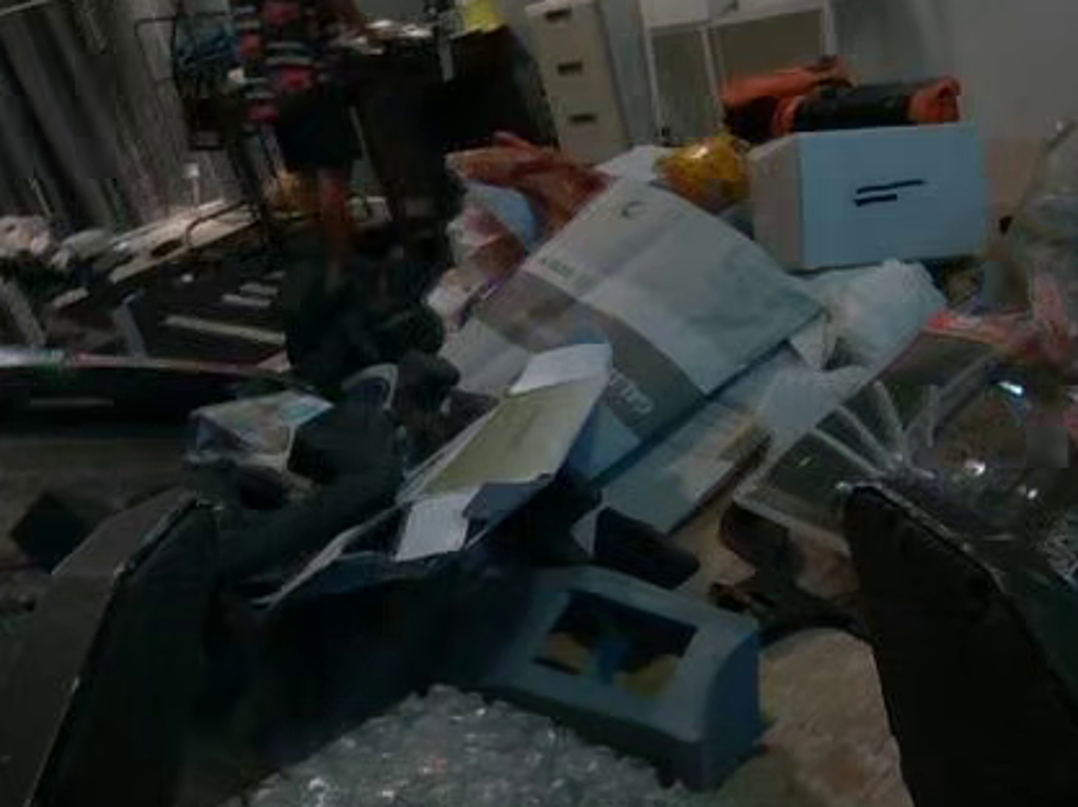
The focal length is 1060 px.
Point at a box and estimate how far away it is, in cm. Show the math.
Location: (887, 192)
Edge pixels: (752, 205), (987, 188)
Span in pixels = √((987 - 752)² + (205 - 188)²) = 236 px
Actual span ≈ 11.8 cm
Distance = focal length · actual span / span in pixels = 1060 · 11.8 / 236 = 53.0 cm
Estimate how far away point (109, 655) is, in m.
0.079
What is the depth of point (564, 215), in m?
0.602
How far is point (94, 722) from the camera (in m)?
0.075
